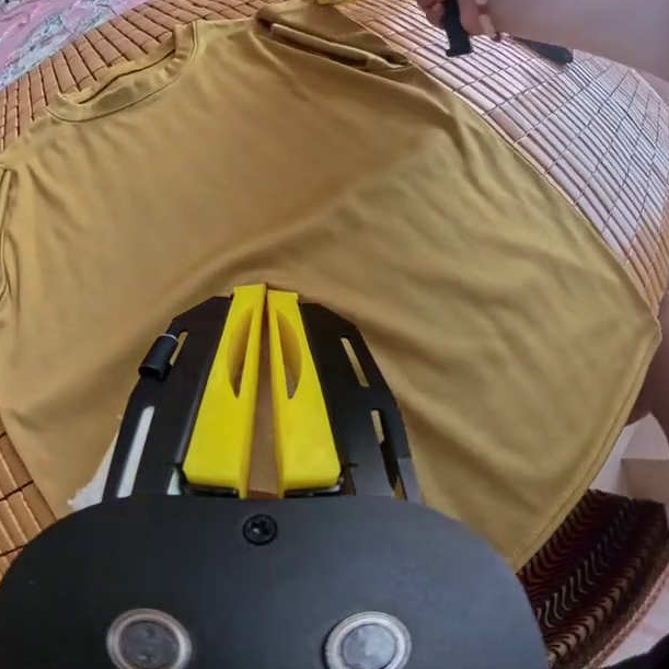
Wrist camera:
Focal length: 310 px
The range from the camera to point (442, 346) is 242 millimetres.
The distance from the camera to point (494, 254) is 263 millimetres.
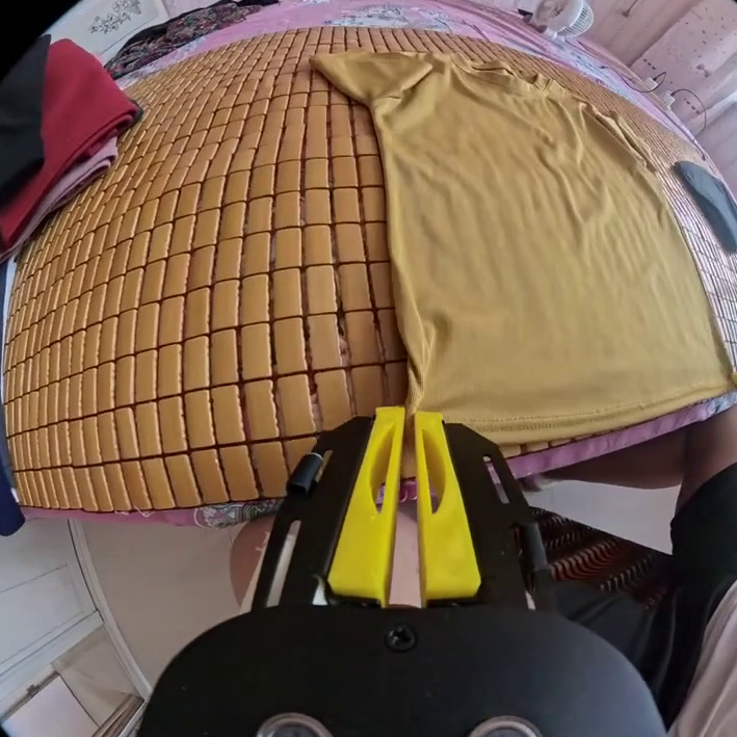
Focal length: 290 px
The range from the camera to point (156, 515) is 236 millimetres.
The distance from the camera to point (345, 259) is 283 millimetres.
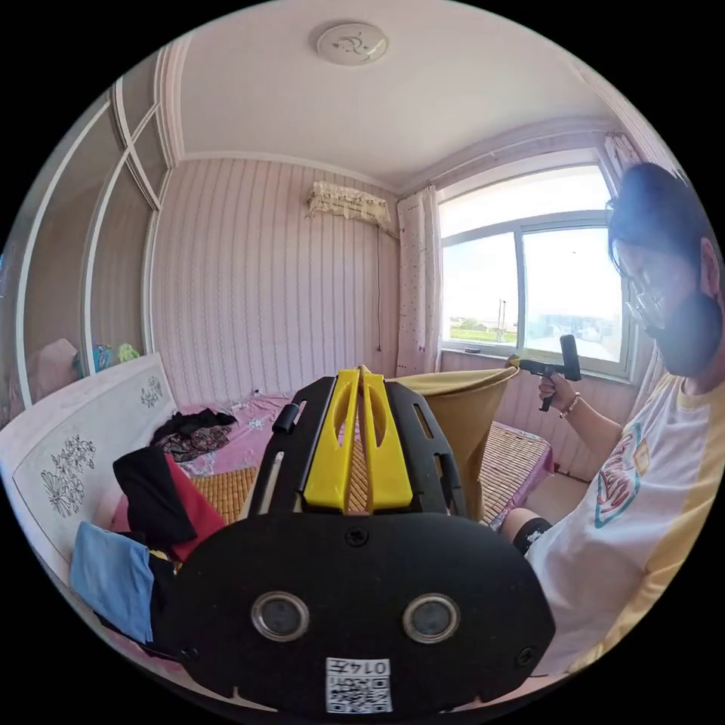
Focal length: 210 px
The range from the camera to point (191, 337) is 2048 millimetres.
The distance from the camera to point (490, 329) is 2554 millimetres.
